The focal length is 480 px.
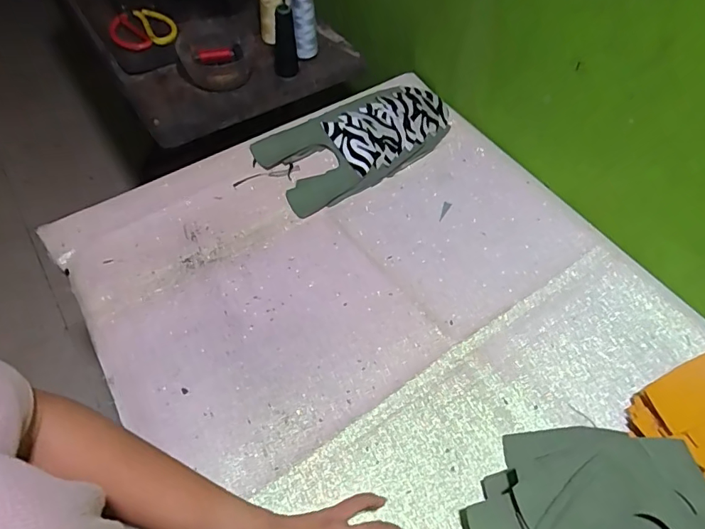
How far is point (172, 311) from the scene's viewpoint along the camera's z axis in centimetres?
56.2

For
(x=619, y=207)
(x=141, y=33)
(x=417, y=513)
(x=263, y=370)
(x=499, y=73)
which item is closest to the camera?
(x=417, y=513)

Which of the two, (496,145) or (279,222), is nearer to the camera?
(279,222)

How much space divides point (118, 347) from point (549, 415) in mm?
475

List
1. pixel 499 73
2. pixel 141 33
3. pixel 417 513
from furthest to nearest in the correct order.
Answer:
pixel 141 33 → pixel 499 73 → pixel 417 513

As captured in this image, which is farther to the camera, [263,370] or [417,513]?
[263,370]

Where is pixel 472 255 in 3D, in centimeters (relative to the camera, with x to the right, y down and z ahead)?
(15.6, -1.1, 62.4)

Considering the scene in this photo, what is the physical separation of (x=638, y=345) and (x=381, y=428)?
1.035 ft

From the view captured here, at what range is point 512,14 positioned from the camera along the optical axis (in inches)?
24.50

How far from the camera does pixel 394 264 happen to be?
612mm

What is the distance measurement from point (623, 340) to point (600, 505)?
8.07 inches

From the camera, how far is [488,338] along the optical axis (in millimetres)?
559

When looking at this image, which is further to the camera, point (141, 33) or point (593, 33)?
point (141, 33)

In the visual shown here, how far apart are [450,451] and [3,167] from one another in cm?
168.5

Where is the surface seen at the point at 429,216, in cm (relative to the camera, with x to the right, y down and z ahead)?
(10.6, -6.6, 65.8)

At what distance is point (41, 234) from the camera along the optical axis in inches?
23.52

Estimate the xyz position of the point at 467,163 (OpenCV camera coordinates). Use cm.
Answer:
(17.1, -14.9, 70.9)

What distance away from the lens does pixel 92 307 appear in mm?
559

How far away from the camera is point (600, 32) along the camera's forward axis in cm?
53.1

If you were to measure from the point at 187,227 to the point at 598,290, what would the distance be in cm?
52.8

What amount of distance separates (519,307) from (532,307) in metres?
0.016

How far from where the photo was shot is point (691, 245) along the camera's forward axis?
0.559 m

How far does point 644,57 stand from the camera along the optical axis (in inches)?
19.81
